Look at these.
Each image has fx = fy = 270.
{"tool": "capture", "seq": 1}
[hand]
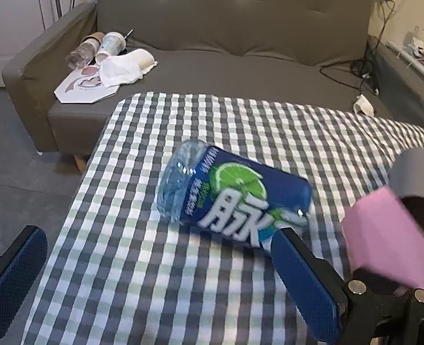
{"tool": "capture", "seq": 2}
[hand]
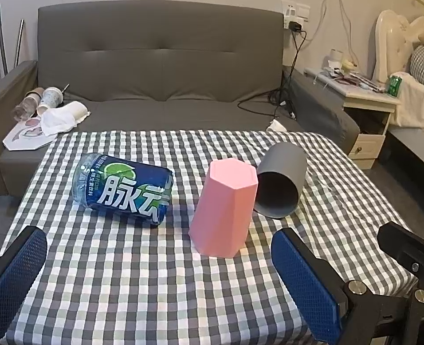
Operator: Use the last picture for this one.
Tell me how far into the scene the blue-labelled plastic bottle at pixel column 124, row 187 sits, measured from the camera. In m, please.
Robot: The blue-labelled plastic bottle at pixel column 124, row 187 has a depth from the camera of 0.285 m.
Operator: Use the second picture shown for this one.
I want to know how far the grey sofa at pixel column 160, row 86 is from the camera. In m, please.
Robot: Judging by eye, the grey sofa at pixel column 160, row 86 is 1.153 m from the camera.
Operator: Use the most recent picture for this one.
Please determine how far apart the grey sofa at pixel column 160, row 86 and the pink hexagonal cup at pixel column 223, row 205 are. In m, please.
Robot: Between the grey sofa at pixel column 160, row 86 and the pink hexagonal cup at pixel column 223, row 205, the distance is 1.010 m.
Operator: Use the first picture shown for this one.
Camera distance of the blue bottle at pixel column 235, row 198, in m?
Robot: Judging by eye, the blue bottle at pixel column 235, row 198 is 0.187 m from the camera.
